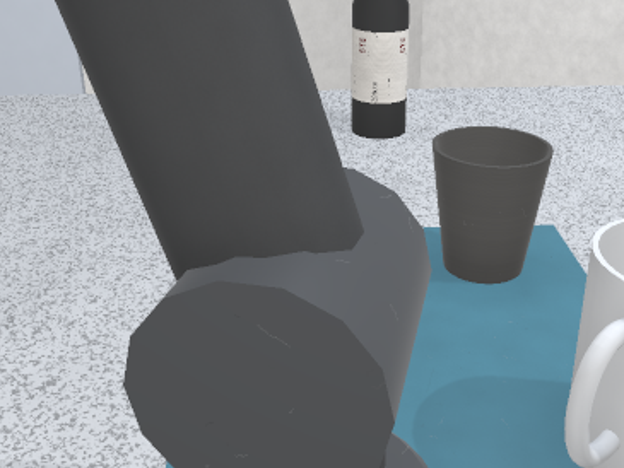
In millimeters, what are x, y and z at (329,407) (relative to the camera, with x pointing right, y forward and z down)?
(6, 227, 51)

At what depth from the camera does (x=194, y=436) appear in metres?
0.245

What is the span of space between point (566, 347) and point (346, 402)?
269 mm

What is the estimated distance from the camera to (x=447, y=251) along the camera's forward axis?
20.76 inches

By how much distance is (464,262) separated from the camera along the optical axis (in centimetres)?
51.6

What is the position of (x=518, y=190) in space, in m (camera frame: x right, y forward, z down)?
(0.135, 0.477, -0.028)

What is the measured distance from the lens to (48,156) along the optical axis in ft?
2.506

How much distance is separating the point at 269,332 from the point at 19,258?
0.408 meters

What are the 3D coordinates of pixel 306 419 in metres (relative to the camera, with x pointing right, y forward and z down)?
(-0.001, 0.231, 0.055)

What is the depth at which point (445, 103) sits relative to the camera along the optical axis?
0.912 metres

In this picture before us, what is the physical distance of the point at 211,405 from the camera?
23.8cm

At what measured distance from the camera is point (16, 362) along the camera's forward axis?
1.519ft

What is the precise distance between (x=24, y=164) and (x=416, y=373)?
477mm

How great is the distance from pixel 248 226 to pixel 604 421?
0.213 meters

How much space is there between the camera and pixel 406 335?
0.247 meters

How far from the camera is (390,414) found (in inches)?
8.74
